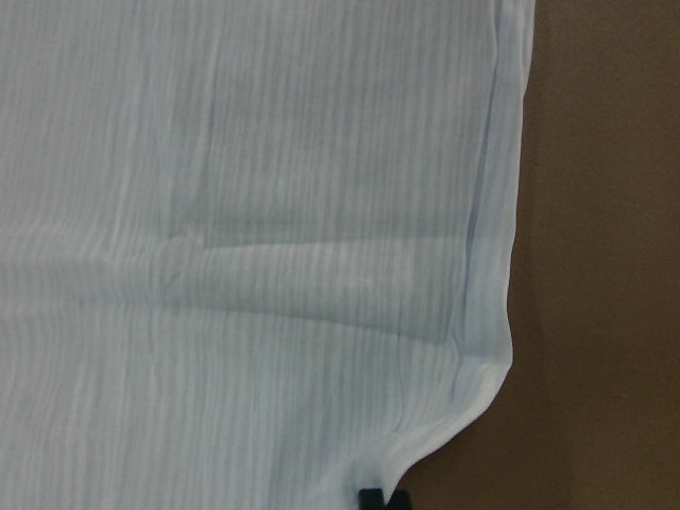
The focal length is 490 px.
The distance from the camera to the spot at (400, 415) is 19.2 centimetres.
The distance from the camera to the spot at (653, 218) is 18.8 centimetres.
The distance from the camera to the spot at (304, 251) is 20.3 centimetres.
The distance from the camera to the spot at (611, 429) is 18.4 centimetres.
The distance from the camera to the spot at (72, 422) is 21.1 centimetres.
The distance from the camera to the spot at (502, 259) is 19.1 centimetres.
